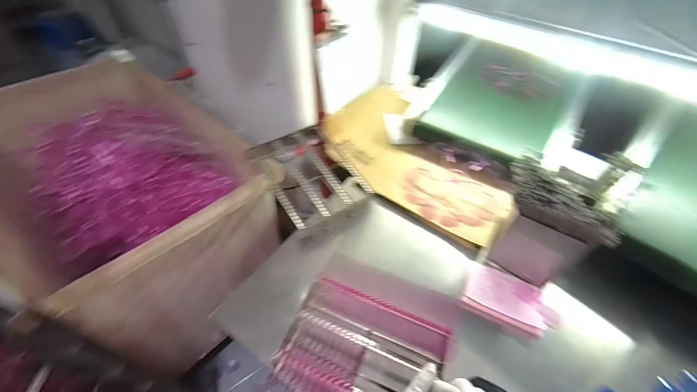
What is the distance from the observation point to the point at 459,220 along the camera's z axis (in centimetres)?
88.1

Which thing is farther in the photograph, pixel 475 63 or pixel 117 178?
pixel 475 63

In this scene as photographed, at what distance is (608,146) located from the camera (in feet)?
3.116

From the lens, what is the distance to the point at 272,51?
3.019ft

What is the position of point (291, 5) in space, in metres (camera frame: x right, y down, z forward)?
(-0.149, -0.497, 0.801)

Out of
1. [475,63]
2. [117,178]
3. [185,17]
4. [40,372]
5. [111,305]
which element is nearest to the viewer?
[40,372]

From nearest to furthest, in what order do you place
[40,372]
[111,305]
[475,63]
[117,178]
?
[40,372] < [111,305] < [117,178] < [475,63]

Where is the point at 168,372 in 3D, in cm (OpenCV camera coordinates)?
(-60.7, 59.6, 103.5)

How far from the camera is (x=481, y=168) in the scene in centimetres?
92.9

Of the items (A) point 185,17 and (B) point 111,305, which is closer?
(B) point 111,305

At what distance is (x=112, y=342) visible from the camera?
80.9cm

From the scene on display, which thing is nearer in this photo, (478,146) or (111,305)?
(111,305)

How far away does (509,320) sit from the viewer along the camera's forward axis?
0.699 meters

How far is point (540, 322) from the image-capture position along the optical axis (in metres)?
0.684

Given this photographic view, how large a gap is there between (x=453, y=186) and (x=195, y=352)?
44.22 inches

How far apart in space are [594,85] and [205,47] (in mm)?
1297

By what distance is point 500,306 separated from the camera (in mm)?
715

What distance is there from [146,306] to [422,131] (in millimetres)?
974

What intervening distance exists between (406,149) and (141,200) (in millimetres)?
838

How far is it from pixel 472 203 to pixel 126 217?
40.10 inches

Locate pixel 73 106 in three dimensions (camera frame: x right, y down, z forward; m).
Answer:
(-1.316, -0.429, 1.469)

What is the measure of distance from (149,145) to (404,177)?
33.02 inches

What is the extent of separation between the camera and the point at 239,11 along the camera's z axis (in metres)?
0.973
